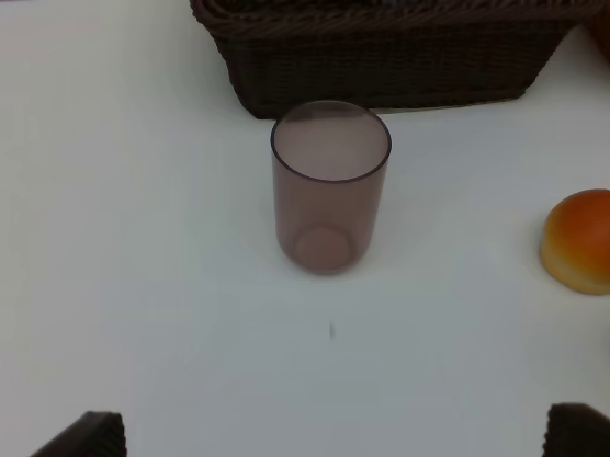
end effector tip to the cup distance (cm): 24
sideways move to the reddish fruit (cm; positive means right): 17
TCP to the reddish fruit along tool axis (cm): 27
